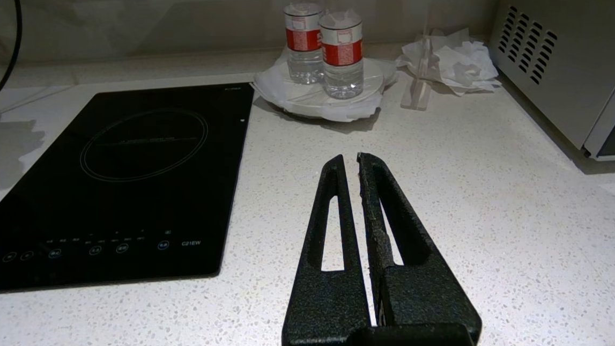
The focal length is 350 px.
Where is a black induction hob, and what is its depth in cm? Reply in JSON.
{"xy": [111, 215], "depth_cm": 42.1}
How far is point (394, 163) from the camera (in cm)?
48.2
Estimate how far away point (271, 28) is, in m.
0.672
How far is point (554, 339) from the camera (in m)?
0.301
